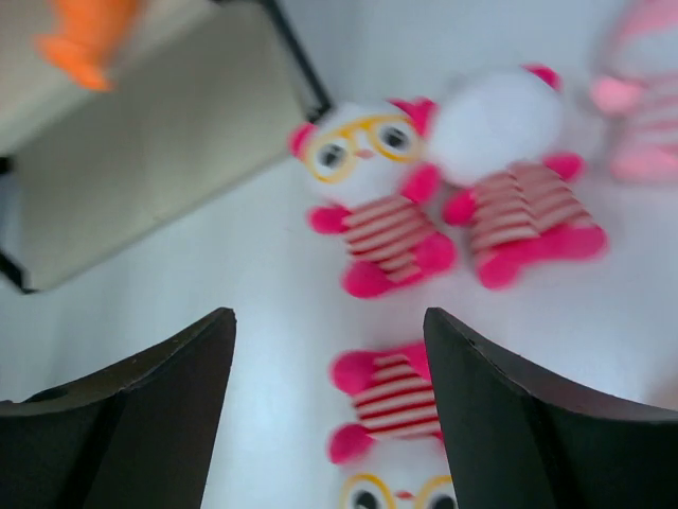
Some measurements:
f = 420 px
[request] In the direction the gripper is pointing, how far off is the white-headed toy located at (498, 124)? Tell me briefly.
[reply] Estimated 9.1 inches.
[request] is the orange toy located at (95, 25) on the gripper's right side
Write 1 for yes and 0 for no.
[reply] 0
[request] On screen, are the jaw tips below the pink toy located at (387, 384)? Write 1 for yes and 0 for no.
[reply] 0.
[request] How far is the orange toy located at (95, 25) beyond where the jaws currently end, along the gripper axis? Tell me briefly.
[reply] Around 8.2 inches to go.
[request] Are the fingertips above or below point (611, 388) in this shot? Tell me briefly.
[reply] The fingertips appear above point (611, 388) in the shot.
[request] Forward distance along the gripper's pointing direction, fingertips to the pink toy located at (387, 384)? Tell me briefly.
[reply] 2.6 inches ahead.
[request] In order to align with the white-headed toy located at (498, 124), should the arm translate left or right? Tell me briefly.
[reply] It's right for the white-headed toy located at (498, 124).
